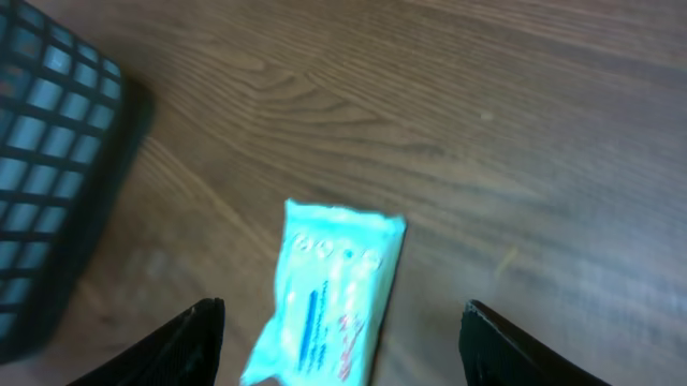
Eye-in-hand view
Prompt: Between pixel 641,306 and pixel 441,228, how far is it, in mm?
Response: 103 mm

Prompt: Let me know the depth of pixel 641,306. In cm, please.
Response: 17.0 cm

